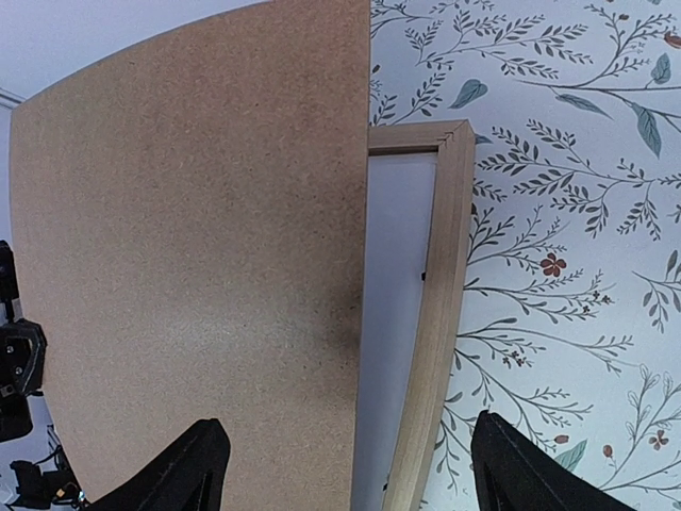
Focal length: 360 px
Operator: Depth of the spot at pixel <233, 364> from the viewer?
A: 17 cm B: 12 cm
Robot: A
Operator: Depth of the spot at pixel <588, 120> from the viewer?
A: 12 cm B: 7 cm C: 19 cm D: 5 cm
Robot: C
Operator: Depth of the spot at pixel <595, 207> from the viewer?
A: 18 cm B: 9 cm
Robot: A
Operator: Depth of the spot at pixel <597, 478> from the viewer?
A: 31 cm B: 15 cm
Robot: B
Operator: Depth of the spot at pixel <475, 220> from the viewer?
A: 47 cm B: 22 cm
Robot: B
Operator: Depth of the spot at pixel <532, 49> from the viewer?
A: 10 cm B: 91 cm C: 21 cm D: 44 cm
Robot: C
